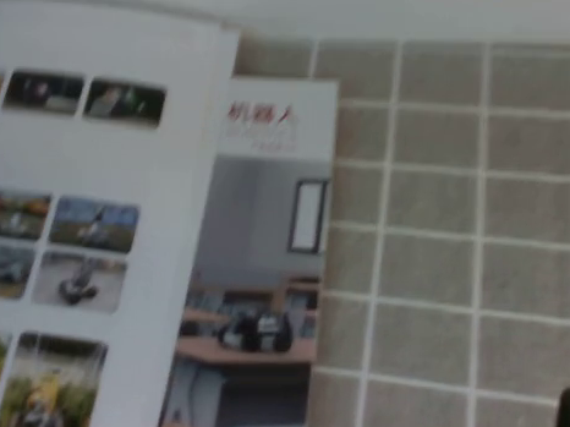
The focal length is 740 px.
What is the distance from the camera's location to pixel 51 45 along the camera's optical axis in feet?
1.421

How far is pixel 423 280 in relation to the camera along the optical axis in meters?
0.353

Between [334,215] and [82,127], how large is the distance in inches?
5.61

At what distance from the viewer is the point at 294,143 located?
394 millimetres

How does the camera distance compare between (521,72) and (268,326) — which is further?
(521,72)

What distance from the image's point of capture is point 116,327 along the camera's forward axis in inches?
13.66

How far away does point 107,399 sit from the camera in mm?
331

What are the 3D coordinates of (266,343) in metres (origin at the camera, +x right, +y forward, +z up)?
(-0.009, 0.340, -0.060)

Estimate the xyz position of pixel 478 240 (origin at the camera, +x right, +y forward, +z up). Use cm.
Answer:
(9.5, 35.9, -1.3)

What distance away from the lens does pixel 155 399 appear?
0.330 m

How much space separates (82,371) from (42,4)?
0.228 metres

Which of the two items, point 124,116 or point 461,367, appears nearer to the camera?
point 461,367

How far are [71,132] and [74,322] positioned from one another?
0.354 ft

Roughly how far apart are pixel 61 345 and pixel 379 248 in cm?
15.7

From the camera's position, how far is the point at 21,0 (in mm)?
453

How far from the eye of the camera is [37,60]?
0.429 metres

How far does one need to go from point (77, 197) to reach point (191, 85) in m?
0.088

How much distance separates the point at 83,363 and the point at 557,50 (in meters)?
0.295

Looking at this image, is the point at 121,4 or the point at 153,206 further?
the point at 121,4

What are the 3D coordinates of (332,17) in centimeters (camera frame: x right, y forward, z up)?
(2.7, 42.3, 11.0)

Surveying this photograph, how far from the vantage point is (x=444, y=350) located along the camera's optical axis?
33.4 cm
